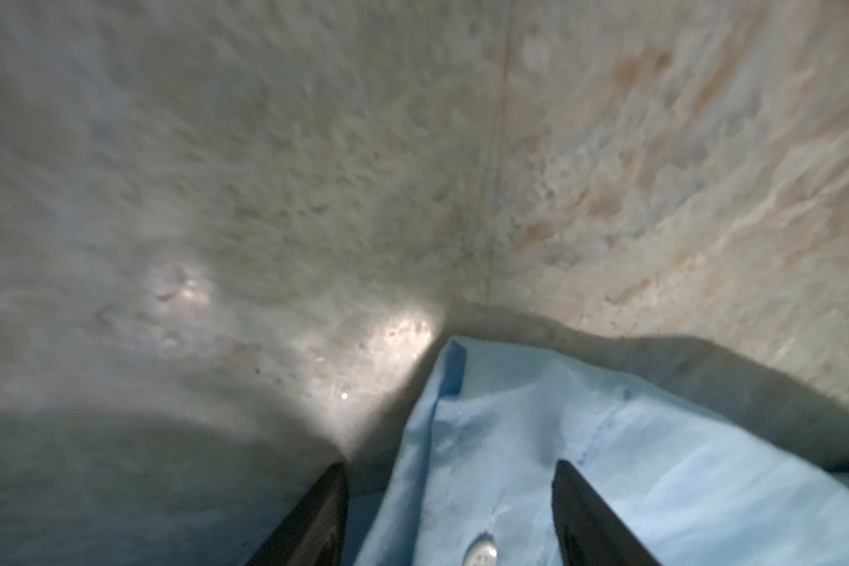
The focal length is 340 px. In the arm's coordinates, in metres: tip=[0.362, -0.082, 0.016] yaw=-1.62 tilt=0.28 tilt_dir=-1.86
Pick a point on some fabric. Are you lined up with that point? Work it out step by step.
Fabric: at (725, 505)
Going straight down, the gripper lands at: (446, 475)
Gap right in the image ≈ 0.117 m
Gap up in the image ≈ -0.053 m
Image right, in the arm's axes = (cos(yaw), sin(yaw)) = (cos(-1.62), sin(-1.62)) = (-0.049, -0.999)
Image up, in the arm's axes = (-sin(yaw), cos(yaw)) = (0.999, -0.049)
Move = gap right × image right + gap up × image up = 0.117 × (-0.049, -0.999) + (-0.053) × (0.999, -0.049) = (-0.059, -0.114) m
Goal = tip + move = (0.362, -0.082) + (-0.059, -0.114) = (0.303, -0.196) m
Distance to move = √((-0.059)² + (-0.114)²) = 0.128 m
Lined up (within 0.02 m)? 0.128 ≥ 0.02, so no
